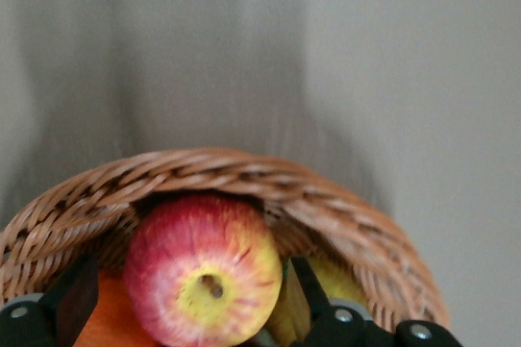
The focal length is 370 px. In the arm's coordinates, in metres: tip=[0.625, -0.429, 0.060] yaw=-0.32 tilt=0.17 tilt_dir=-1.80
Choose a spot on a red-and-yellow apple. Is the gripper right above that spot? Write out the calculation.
Red-and-yellow apple: at (202, 270)
Spot straight below the gripper: (193, 282)
Gap right in the picture ≈ 0.004 m
Gap up in the picture ≈ 0.012 m
Picture right, in the arm's axes = (cos(yaw), sin(yaw)) = (cos(-0.32), sin(-0.32)) = (0.949, -0.315)
Picture up, in the arm's axes = (-sin(yaw), cos(yaw)) = (0.315, 0.949)
Move = gap right · picture right + gap up · picture up = 0.004 · (0.949, -0.315) + 0.012 · (0.315, 0.949) = (0.008, 0.010) m
Goal = tip + move = (0.625, -0.429) + (0.008, 0.010) = (0.633, -0.419) m
Length of the move = √(0.008² + 0.010²) = 0.013 m
Lined up (within 0.02 m)? 0.013 < 0.02, so yes
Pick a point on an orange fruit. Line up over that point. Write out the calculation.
Orange fruit: at (103, 340)
Spot straight below the gripper: (193, 282)
Gap right in the picture ≈ -0.040 m
Gap up in the picture ≈ -0.025 m
Picture right, in the arm's axes = (cos(yaw), sin(yaw)) = (cos(-0.32), sin(-0.32)) = (0.949, -0.315)
Picture up, in the arm's axes = (-sin(yaw), cos(yaw)) = (0.315, 0.949)
Move = gap right · picture right + gap up · picture up = -0.040 · (0.949, -0.315) + (-0.025) · (0.315, 0.949) = (-0.046, -0.011) m
Goal = tip + move = (0.625, -0.429) + (-0.046, -0.011) = (0.579, -0.440) m
Length of the move = √((-0.046)² + (-0.011)²) = 0.047 m
Lined up before the move (within 0.02 m)? 0.047 ≥ 0.02, so no
